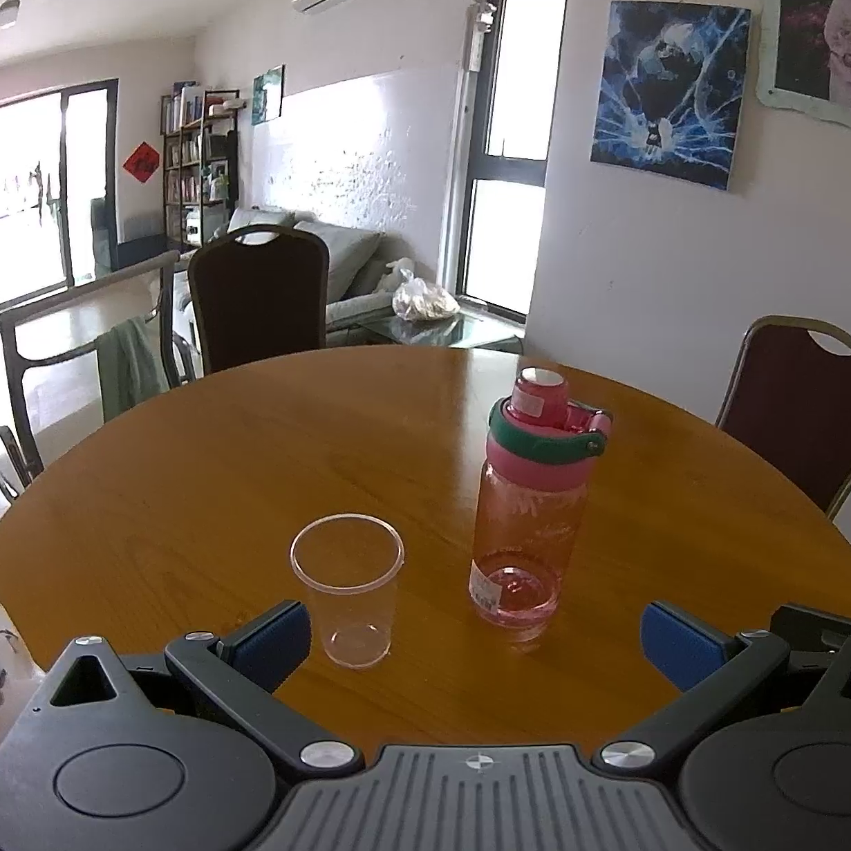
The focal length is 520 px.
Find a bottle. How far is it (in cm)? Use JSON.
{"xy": [547, 440], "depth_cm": 29.9}
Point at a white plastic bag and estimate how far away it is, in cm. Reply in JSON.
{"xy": [421, 300], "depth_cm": 189.7}
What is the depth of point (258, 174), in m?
2.784
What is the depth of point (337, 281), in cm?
220.8
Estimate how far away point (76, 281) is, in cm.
333.7
